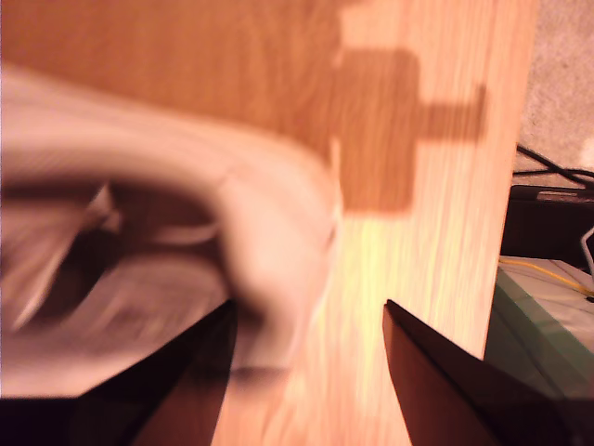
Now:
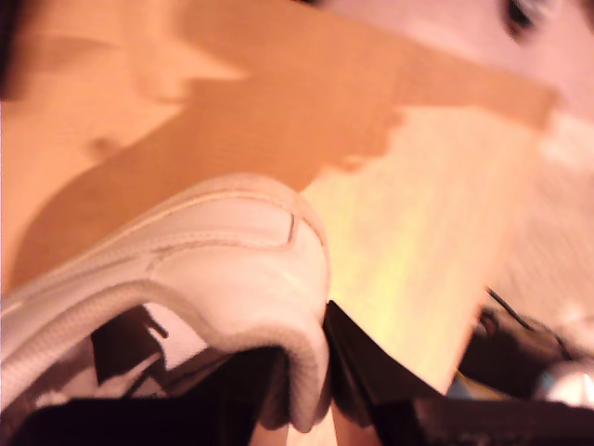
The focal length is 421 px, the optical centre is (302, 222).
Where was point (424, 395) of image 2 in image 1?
on the gripper
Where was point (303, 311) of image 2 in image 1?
moved
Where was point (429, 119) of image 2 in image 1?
out of view
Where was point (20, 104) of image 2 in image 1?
out of view
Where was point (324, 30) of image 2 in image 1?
out of view
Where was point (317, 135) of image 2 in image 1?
out of view
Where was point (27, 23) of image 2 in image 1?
out of view
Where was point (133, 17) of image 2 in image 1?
out of view
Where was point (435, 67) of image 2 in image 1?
out of view
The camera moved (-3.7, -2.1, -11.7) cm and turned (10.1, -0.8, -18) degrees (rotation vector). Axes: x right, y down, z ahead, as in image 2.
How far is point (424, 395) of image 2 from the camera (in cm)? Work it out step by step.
Same point in image 1: it moves with the camera, so can't triangulate
Depth ≈ 7.9 cm
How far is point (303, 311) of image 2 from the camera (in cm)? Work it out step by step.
Same point in image 1: it moved, so can't triangulate
Depth ≈ 9.4 cm
